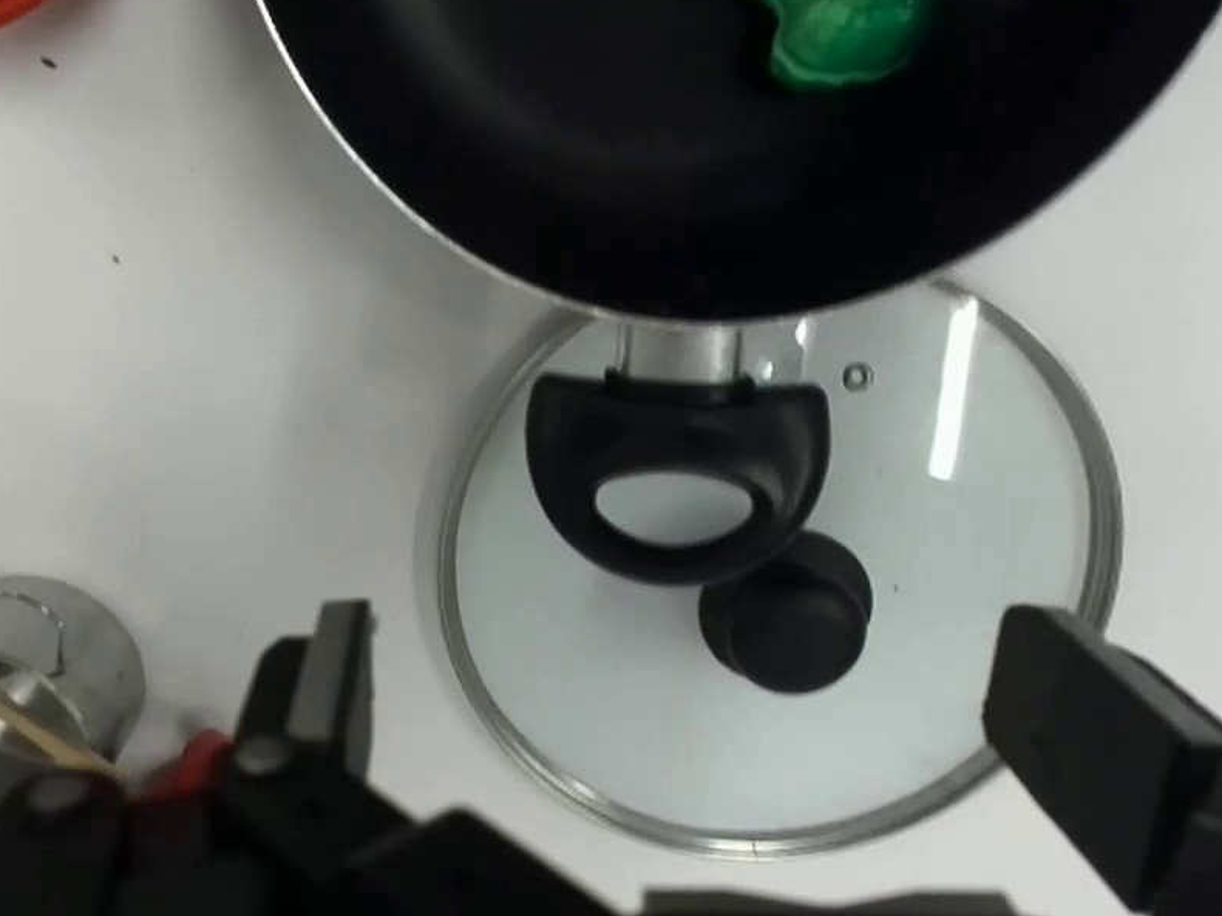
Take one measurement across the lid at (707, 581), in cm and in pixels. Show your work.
Real size ≈ 25.4 cm
Edges: (440, 604), (1119, 548)
Apparent size = sqrt((1119 - 440)^2 + (604 - 548)^2) = 681 px
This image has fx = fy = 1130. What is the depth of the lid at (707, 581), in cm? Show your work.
Distance = focal length * real size / apparent size = 1130 * 25.4 / 681 = 42.1 cm
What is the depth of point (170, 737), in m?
0.478
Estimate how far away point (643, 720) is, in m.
0.458
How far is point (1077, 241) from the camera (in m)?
0.383
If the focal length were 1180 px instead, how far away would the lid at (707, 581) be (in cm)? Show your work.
Distance = focal length * real size / apparent size = 1180 * 25.4 / 681 = 44.0 cm
